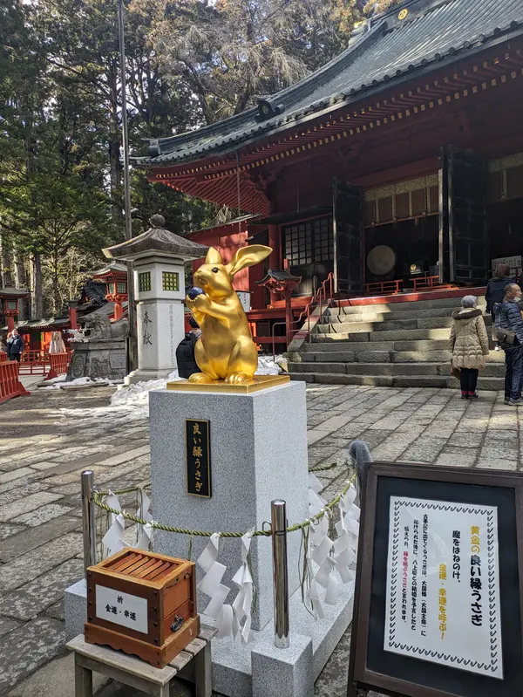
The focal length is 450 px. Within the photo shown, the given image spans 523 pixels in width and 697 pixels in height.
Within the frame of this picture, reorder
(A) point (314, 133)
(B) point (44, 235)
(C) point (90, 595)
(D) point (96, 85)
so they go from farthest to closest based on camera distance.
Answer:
(D) point (96, 85), (B) point (44, 235), (A) point (314, 133), (C) point (90, 595)

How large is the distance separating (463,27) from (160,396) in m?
14.0

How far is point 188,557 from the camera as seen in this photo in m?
1.96

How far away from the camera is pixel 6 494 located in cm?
385

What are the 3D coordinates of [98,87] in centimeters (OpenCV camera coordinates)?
(-969, -1554, 2688)

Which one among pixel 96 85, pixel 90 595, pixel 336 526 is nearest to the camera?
pixel 90 595

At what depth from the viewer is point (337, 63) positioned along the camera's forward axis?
14898mm

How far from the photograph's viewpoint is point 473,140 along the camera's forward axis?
1135 cm

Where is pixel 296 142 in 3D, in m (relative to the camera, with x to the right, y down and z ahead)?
(0.88, -5.13, 11.24)

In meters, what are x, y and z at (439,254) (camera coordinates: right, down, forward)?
(4.26, -2.25, 10.77)

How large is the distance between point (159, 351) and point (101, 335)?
15.5 feet

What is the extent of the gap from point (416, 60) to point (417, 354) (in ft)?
18.1

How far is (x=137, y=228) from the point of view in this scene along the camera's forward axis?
26422 millimetres

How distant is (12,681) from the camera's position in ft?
5.74

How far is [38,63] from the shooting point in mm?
25094

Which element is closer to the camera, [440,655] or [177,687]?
[440,655]

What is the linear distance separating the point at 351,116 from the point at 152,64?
21341 millimetres

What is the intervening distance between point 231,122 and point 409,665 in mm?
16124

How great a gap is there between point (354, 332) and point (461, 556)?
368 inches

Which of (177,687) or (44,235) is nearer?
(177,687)

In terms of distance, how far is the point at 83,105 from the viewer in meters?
27.0

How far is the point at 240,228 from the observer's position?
17.4 meters

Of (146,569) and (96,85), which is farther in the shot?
(96,85)
